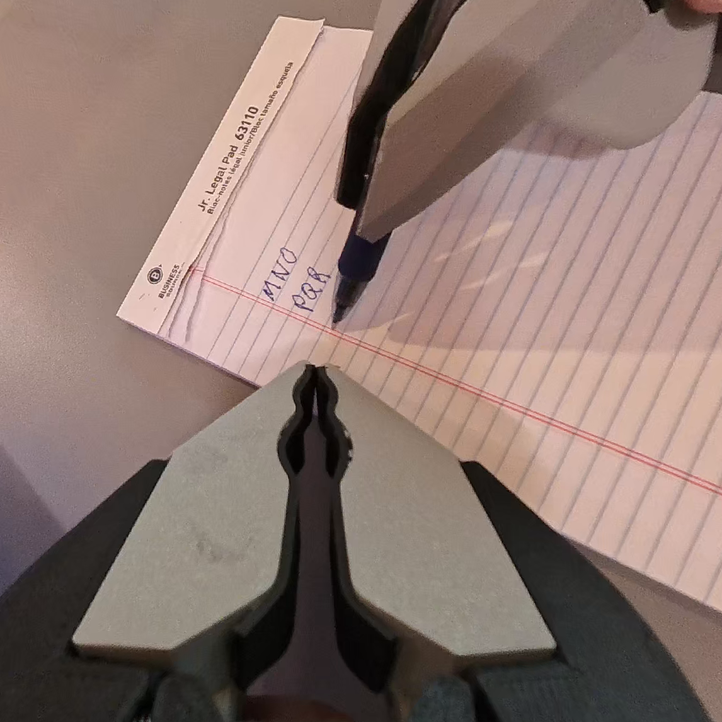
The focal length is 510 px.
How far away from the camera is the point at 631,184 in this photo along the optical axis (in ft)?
0.512

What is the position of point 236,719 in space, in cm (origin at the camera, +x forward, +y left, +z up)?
(12.9, 3.5, -10.1)

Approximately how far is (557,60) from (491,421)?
8.3 centimetres

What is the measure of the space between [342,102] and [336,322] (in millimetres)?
81

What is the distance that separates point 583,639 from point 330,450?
0.248 ft

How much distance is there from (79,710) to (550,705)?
0.054 m

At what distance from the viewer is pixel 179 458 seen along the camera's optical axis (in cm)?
9.2

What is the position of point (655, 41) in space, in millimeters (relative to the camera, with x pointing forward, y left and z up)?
(111, -56, 60)

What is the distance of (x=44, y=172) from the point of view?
213 millimetres

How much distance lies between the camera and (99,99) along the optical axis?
8.57 inches

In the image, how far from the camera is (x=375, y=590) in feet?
0.226

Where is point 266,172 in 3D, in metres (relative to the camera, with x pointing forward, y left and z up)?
(0.186, 0.035, 0.065)

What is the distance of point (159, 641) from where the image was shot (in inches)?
2.33

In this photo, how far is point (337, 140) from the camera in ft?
0.600

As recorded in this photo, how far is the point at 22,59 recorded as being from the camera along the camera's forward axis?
237mm

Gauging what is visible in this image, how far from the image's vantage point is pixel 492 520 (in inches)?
3.26
